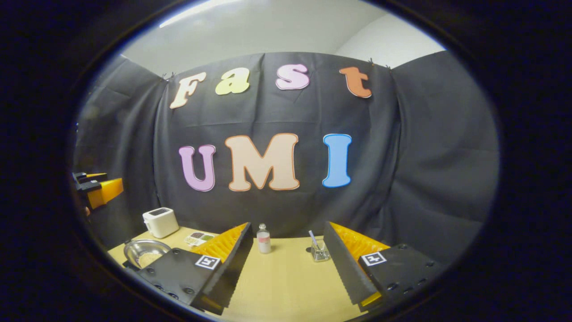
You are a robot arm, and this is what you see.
distance from camera to point [218, 217]? 29.8 inches
Where in the image do you see a small bottle, and how far from the camera (in inches)? [263, 238], 22.7 inches
Distance, point [297, 252] to point [282, 244]? 4.4 inches
